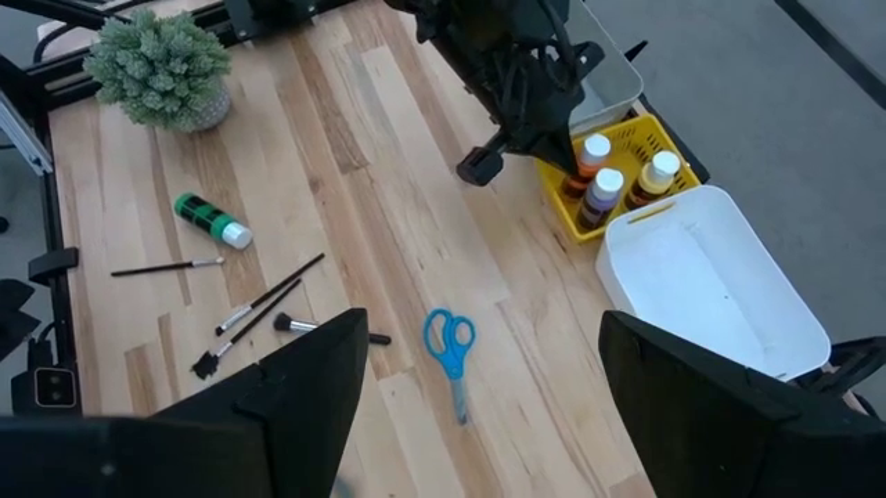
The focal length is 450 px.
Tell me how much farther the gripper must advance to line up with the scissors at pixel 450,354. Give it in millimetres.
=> 323 millimetres
